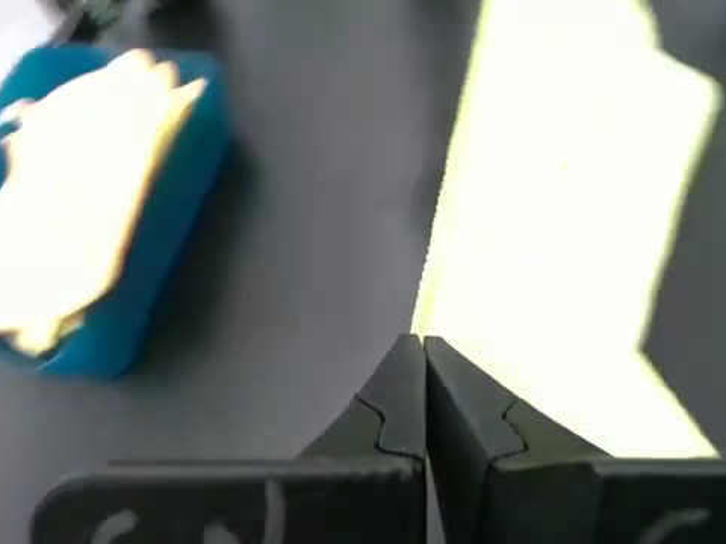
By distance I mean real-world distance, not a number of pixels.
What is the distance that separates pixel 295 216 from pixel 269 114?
0.378 ft

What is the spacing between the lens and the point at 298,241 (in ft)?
1.250

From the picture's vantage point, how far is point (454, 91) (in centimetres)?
41.8

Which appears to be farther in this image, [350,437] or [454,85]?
[454,85]

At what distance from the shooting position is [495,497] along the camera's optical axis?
0.059m

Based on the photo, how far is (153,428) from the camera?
1.107 feet

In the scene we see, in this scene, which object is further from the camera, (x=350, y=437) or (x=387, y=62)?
(x=387, y=62)

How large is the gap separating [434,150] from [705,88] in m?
0.218

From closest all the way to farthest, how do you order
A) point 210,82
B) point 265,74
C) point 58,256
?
point 58,256
point 210,82
point 265,74

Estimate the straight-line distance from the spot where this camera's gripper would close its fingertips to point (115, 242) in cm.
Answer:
25.8

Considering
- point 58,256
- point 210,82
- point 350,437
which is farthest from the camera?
point 210,82

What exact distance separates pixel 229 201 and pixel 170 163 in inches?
2.47

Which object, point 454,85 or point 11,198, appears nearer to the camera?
point 11,198

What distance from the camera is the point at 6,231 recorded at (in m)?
0.313

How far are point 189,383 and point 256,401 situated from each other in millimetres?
53

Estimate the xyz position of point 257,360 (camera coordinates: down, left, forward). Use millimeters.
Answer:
(62, 74, 345)

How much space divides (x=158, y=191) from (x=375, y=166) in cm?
16.5

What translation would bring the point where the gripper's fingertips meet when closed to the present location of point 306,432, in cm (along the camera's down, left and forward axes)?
(8.5, 5.0, 20.9)

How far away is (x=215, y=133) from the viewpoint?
1.328 feet

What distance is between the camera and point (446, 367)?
0.286 ft

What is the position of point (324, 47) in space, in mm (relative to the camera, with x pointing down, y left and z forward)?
(-214, 37, 468)

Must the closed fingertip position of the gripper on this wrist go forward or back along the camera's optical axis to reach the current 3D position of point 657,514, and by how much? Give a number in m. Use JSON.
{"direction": "back", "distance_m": 0.073}

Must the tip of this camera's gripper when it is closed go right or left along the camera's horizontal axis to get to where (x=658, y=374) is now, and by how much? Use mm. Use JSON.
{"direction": "right", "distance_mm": 170}

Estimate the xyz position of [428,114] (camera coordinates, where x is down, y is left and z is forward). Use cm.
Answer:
(-13.3, -5.6, 41.3)

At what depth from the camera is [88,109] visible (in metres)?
0.357

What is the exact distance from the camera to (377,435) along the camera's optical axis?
6.3 cm

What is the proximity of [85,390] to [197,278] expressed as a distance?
4.41 inches
